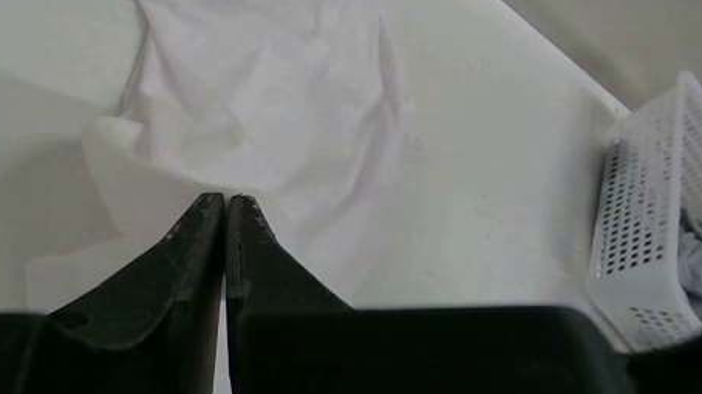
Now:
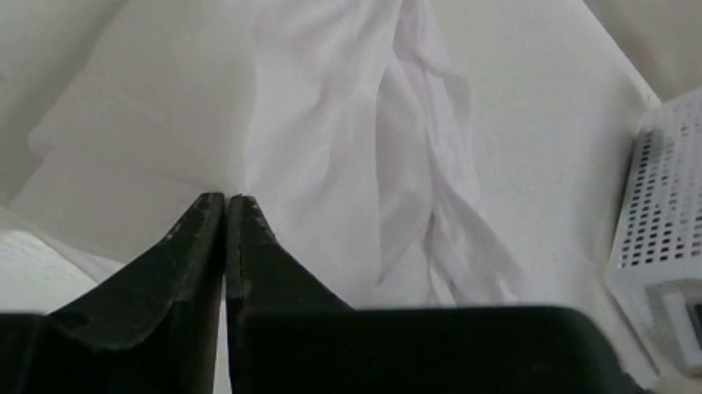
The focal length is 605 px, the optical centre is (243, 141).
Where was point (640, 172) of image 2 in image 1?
[611, 183]
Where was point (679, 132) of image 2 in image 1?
[642, 141]
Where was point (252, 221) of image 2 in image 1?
on the gripper
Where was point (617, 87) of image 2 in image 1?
[581, 103]
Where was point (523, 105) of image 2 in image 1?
[481, 134]
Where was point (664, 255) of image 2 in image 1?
[634, 261]
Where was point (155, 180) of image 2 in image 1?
[126, 242]
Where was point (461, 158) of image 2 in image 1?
[421, 190]
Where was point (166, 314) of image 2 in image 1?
on the gripper
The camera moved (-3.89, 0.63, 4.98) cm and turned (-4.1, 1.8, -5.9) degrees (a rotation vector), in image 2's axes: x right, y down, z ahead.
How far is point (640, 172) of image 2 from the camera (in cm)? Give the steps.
In image 1: (611, 183)
Lens distortion: small
Without the rotation = (611, 183) rotated by (4.1, -1.8, 5.9) degrees = (580, 175)
Shift in x = 580 - 640 = -60 px
Pixels from centre = 580 - 243 = 337 px
Depth = (focal length × move right - pixels from centre × move ahead) / shift = (605 × (-3.89) - 337 × 4.98) / (-60) = (-2353.45 - 1678.26) / (-60) = -4031.71 / (-60) = 67.2 cm
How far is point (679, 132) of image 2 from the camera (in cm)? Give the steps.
In image 1: (642, 141)
Lens distortion: small
Without the rotation = (642, 141) rotated by (4.1, -1.8, 5.9) degrees = (615, 137)
Shift in x = 615 - 679 = -64 px
Pixels from centre = 615 - 243 = 372 px
Depth = (focal length × move right - pixels from centre × move ahead) / shift = (605 × (-3.89) - 372 × 4.98) / (-64) = (-2353.45 - 1852.56) / (-64) = -4206.01 / (-64) = 65.7 cm
